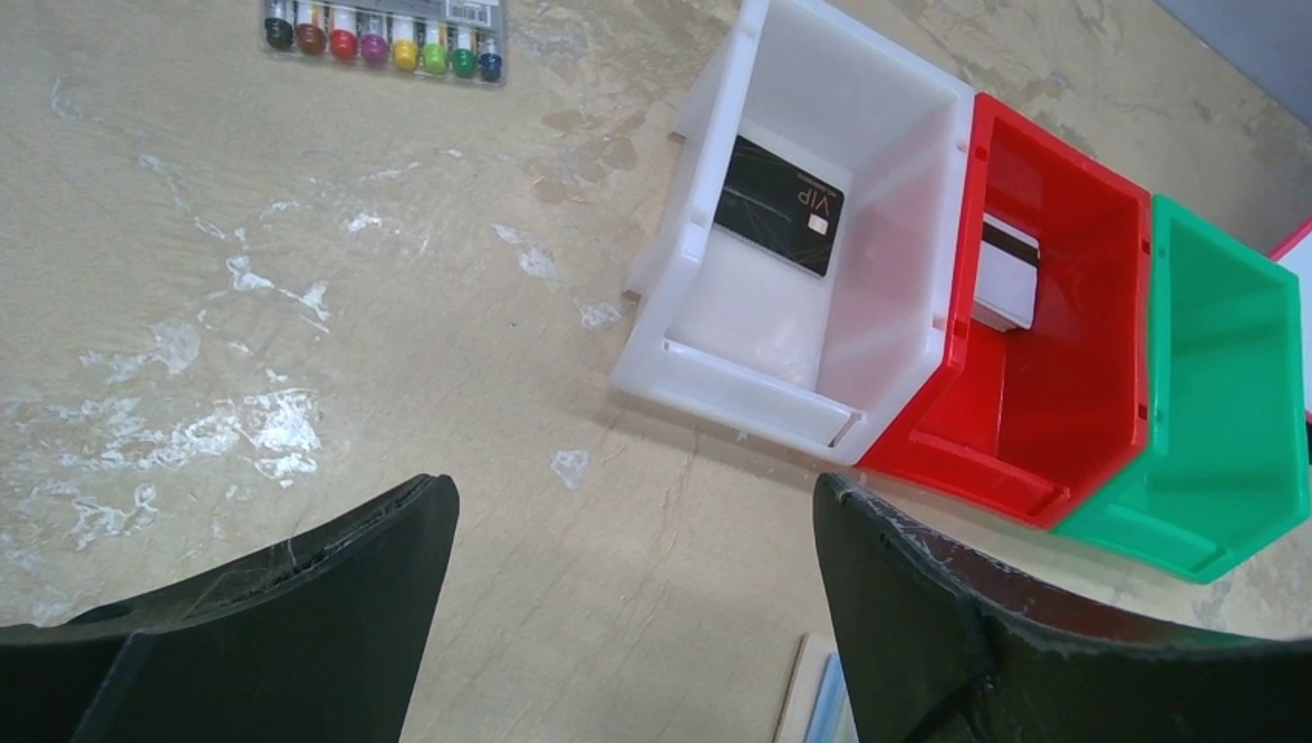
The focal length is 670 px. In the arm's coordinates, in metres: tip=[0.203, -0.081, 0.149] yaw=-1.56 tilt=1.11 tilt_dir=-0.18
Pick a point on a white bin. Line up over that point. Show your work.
White bin: at (794, 355)
Spot straight below the gripper: (523, 514)
Offset right in the picture ≈ 0.130 m
Offset up in the picture ≈ 0.082 m
Picture right, in the arm's axes = (cos(yaw), sin(yaw)) = (cos(-1.56), sin(-1.56)) = (0.011, -1.000)
Picture up, in the arm's axes = (-sin(yaw), cos(yaw)) = (1.000, 0.011)
Move = offset right · picture right + offset up · picture up = 0.130 · (0.011, -1.000) + 0.082 · (1.000, 0.011) = (0.083, -0.129) m
Target = tip + move = (0.203, -0.081) + (0.083, -0.129) = (0.286, -0.210) m
Distance to move = √(0.083² + (-0.129)²) = 0.153 m
Already lined up (within 0.02 m)? 0.153 ≥ 0.02, so no
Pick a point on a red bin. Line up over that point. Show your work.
Red bin: at (1018, 432)
Spot straight below the gripper: (523, 514)
Offset right in the picture ≈ 0.264 m
Offset up in the picture ≈ 0.049 m
Picture right, in the arm's axes = (cos(yaw), sin(yaw)) = (cos(-1.56), sin(-1.56)) = (0.011, -1.000)
Picture up, in the arm's axes = (-sin(yaw), cos(yaw)) = (1.000, 0.011)
Move = offset right · picture right + offset up · picture up = 0.264 · (0.011, -1.000) + 0.049 · (1.000, 0.011) = (0.052, -0.263) m
Target = tip + move = (0.203, -0.081) + (0.052, -0.263) = (0.255, -0.344) m
Distance to move = √(0.052² + (-0.263)²) = 0.268 m
Already lined up (within 0.02 m)? 0.268 ≥ 0.02, so no
